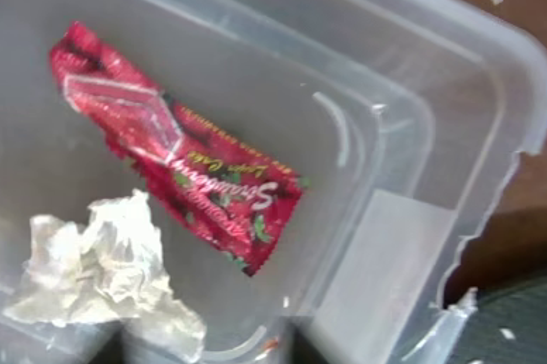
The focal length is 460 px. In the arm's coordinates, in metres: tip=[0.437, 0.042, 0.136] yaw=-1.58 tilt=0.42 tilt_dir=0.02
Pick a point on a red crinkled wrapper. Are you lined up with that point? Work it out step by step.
Red crinkled wrapper: at (227, 191)
Spot straight below the gripper: (212, 242)
Offset right in the image ≈ 0.007 m
Offset up in the image ≈ 0.024 m
Image right, in the arm's axes = (cos(yaw), sin(yaw)) = (cos(-1.58), sin(-1.58)) = (-0.009, -1.000)
Image up, in the arm's axes = (-sin(yaw), cos(yaw)) = (1.000, -0.009)
Move = offset right × image right + offset up × image up = 0.007 × (-0.009, -1.000) + 0.024 × (1.000, -0.009) = (0.024, -0.007) m
Target = tip + move = (0.437, 0.042) + (0.024, -0.007) = (0.461, 0.035) m
Distance to move = √(0.024² + (-0.007)²) = 0.025 m
Lined up (within 0.02 m)? 0.025 ≥ 0.02, so no
